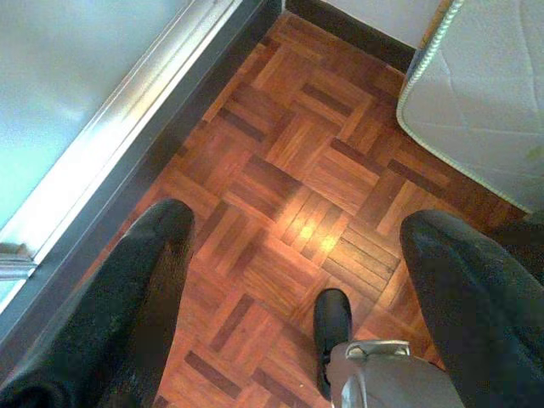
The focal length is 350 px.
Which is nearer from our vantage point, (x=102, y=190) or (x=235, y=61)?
(x=102, y=190)

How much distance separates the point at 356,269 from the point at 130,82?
0.53 metres

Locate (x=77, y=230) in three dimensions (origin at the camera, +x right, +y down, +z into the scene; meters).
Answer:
(-0.338, 0.049, 0.595)

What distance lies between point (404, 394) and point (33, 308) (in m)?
0.61

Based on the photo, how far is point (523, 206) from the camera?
643mm

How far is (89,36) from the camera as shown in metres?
0.49

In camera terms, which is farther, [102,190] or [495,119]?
[102,190]

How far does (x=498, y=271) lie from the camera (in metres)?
0.07

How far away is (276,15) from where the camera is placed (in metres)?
0.77

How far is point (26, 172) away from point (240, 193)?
0.35 m

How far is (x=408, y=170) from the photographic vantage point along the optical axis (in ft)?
2.27

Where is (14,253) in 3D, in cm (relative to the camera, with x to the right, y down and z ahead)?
(-41.4, 8.2, 54.9)

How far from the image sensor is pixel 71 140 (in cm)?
56.3

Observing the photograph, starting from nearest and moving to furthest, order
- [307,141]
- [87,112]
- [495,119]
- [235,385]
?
[495,119], [87,112], [235,385], [307,141]

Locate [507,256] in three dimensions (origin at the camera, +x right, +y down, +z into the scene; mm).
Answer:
(48, 11, 71)

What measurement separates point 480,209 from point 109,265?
741mm

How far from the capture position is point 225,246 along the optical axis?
67.8 cm

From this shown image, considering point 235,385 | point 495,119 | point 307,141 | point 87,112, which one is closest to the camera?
point 495,119

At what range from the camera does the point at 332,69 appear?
2.451 ft

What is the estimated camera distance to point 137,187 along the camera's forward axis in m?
0.67

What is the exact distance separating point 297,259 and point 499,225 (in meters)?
0.39

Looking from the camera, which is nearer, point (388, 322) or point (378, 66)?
point (388, 322)

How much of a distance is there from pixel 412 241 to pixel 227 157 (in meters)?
0.64
